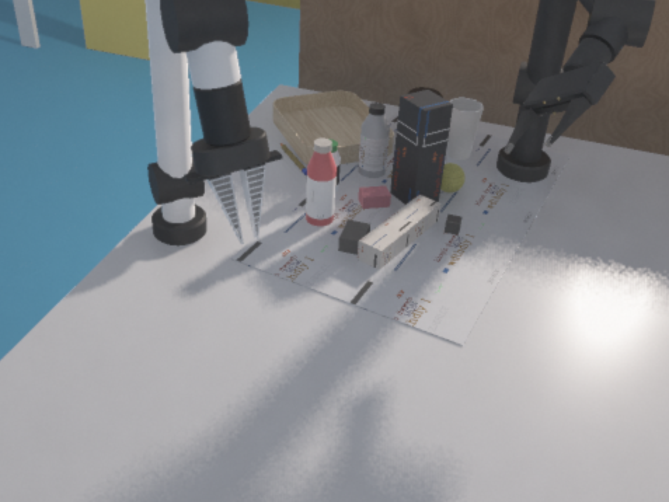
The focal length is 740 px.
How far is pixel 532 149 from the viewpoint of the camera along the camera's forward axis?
1434mm

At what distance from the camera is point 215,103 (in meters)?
0.796

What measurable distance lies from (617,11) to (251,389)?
0.766 m

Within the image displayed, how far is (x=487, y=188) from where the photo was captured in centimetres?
143.1

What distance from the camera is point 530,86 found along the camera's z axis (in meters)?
1.357

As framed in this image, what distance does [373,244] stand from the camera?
1193 millimetres

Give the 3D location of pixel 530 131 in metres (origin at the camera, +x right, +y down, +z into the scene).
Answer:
(0.379, -0.231, 1.412)

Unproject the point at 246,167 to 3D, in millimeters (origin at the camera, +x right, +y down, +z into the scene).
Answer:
(-100, -95, 843)

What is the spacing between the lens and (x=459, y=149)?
59.21 inches

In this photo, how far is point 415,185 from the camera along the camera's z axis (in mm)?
1322

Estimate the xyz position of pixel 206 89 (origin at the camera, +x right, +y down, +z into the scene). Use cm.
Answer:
(-13.6, -17.3, 79.2)

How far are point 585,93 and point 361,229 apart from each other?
1.390 feet

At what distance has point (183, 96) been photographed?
1095mm

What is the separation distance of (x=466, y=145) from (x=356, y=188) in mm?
262

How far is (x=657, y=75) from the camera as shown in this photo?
1.661 m

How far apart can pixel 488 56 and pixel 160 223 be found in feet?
3.109
